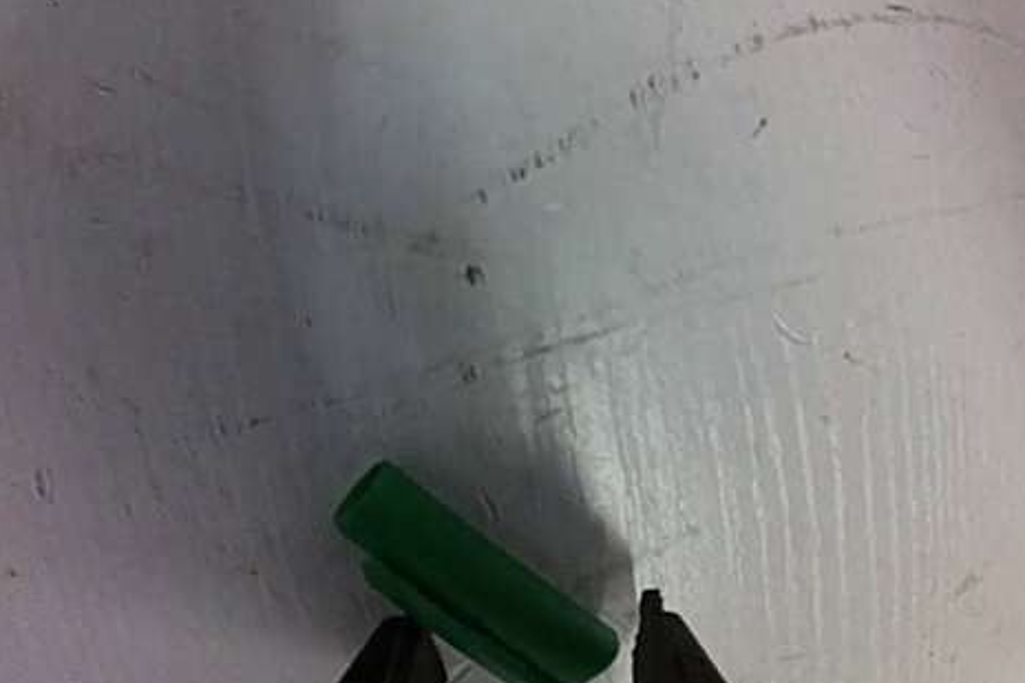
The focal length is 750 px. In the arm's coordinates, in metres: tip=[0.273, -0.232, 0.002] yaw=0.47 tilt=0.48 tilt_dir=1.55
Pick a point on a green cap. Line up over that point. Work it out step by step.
Green cap: pixel (498, 611)
Spot straight below the gripper: (542, 641)
Offset right in the image ≈ -0.007 m
Offset up in the image ≈ 0.007 m
Image right, in the arm's axes = (cos(yaw), sin(yaw)) = (cos(0.47), sin(0.47)) = (0.892, 0.453)
Image up, in the arm's axes = (-sin(yaw), cos(yaw)) = (-0.453, 0.892)
Move = offset right × image right + offset up × image up = -0.007 × (0.892, 0.453) + 0.007 × (-0.453, 0.892) = (-0.009, 0.003) m
Goal = tip + move = (0.273, -0.232) + (-0.009, 0.003) = (0.264, -0.229) m
Distance to move = √((-0.009)² + 0.003²) = 0.009 m
Lined up already (within 0.02 m)? 0.009 < 0.02, so yes
